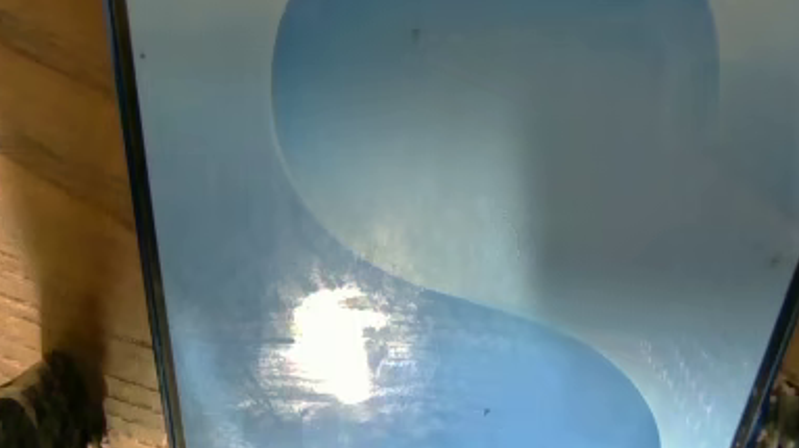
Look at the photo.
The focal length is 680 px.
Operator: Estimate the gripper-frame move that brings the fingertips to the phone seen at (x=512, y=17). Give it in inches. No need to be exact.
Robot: 0 to the right, 2 up and 0 back
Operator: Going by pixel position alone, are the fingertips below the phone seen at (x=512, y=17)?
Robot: yes
